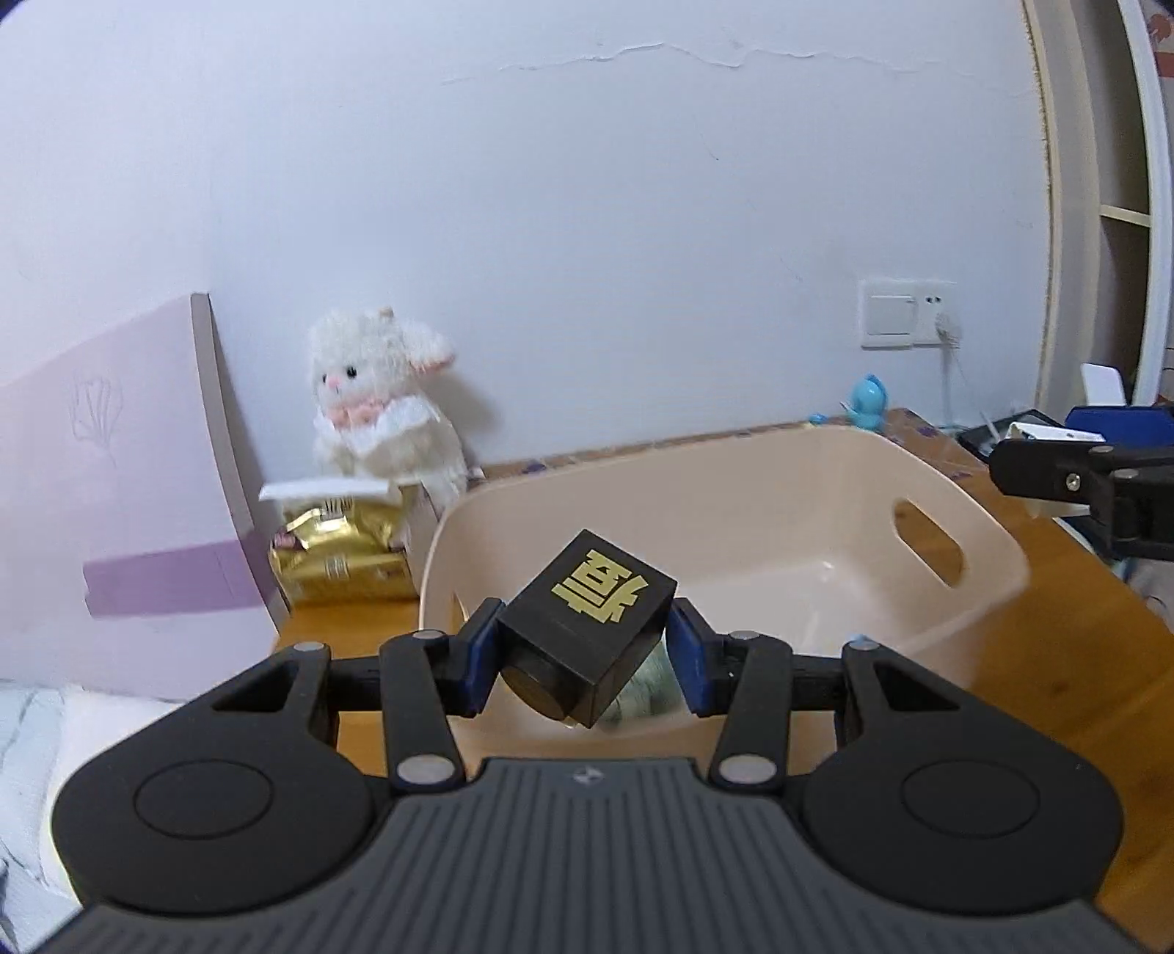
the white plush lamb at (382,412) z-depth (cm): 49.1
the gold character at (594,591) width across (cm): 1.6
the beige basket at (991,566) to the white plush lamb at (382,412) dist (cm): 49.8
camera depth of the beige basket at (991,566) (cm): 23.5
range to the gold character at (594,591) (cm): 13.7
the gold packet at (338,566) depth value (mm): 425
